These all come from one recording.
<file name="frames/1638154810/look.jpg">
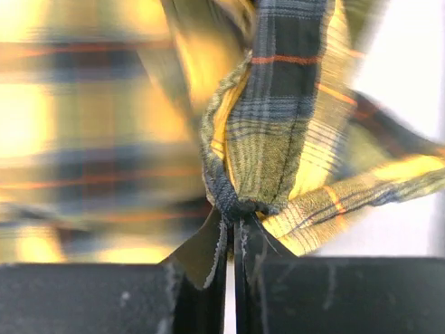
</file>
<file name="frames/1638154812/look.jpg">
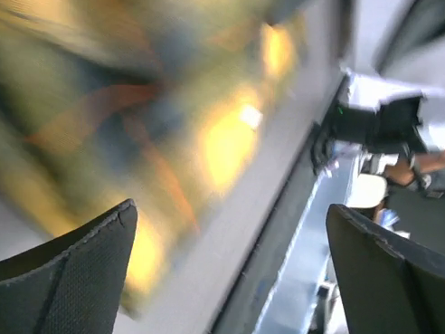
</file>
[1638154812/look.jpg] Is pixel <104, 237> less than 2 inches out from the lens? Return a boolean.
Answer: false
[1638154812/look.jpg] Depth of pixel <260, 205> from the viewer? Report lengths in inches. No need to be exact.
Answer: 15 inches
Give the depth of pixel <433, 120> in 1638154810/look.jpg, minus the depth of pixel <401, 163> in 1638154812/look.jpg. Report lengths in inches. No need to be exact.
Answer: -53 inches
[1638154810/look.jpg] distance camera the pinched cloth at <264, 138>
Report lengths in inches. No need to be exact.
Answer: 5 inches
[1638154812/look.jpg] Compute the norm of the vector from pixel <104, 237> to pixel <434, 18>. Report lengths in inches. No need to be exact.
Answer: 9 inches
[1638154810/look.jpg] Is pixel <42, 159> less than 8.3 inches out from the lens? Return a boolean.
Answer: false
